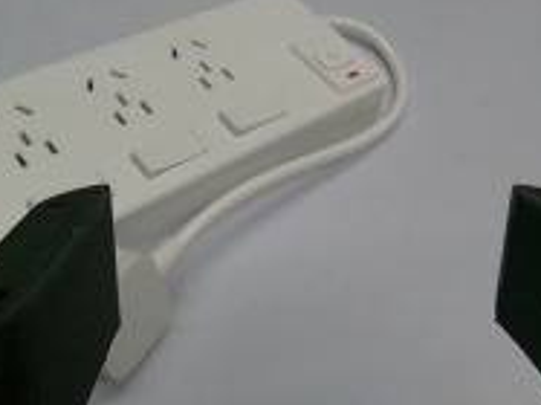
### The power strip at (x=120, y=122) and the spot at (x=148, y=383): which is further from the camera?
the power strip at (x=120, y=122)

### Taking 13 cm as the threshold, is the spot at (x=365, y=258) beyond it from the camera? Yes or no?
yes

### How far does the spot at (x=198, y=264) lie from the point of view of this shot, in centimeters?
25.3 cm

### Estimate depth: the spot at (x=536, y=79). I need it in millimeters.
366 mm

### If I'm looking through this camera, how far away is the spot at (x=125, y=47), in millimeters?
287 mm

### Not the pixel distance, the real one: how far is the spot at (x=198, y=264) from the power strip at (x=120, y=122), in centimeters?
6.7 cm

